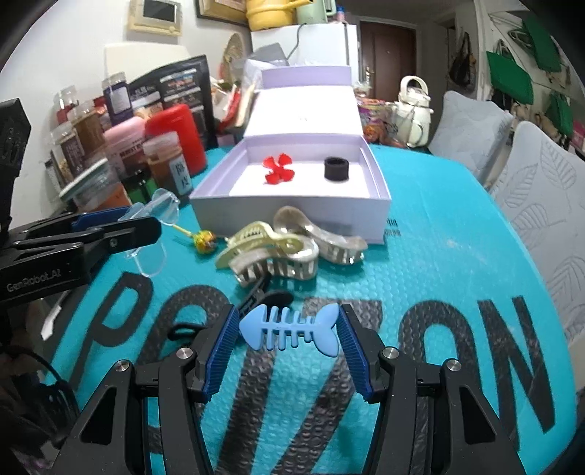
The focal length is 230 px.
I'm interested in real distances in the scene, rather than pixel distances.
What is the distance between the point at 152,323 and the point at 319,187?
0.283 metres

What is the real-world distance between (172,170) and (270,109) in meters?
0.257

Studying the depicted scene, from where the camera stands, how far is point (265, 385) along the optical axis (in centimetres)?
14.3

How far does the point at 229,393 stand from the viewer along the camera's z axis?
0.456 ft

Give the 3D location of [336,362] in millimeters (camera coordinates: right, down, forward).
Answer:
(37, 85, 151)

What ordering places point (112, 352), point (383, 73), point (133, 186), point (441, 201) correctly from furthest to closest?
point (383, 73) > point (133, 186) > point (441, 201) > point (112, 352)

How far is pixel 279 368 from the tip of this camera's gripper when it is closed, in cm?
5.8

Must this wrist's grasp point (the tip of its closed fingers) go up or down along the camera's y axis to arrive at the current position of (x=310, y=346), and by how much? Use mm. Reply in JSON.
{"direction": "down", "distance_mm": 39}

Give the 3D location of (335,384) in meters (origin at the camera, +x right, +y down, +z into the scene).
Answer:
(0.034, 0.097, 0.139)

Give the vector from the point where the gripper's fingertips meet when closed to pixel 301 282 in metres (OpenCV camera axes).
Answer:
(0.011, -0.005, 0.079)

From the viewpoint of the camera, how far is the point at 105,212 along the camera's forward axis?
139 millimetres

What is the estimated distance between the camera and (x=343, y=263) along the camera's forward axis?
21.5cm

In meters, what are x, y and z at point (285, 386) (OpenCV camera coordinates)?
(-0.002, 0.099, 0.142)

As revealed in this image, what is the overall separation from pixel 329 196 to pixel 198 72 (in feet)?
1.495

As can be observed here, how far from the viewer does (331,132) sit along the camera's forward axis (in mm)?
356

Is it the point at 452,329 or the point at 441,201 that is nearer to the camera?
the point at 452,329

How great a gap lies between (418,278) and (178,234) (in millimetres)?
295

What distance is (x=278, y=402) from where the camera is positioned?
133mm

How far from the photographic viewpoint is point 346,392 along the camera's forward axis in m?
0.134

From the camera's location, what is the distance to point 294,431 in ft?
0.382

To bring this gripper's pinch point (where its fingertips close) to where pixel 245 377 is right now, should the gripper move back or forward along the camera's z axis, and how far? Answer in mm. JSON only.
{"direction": "forward", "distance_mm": 19}

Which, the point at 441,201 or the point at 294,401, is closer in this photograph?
the point at 294,401

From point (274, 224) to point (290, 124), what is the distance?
27.0 cm

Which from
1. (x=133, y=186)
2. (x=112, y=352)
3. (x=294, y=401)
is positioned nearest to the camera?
(x=294, y=401)

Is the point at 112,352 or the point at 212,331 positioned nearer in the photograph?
the point at 212,331

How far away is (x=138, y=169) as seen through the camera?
323mm

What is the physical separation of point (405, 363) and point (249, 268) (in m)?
0.148
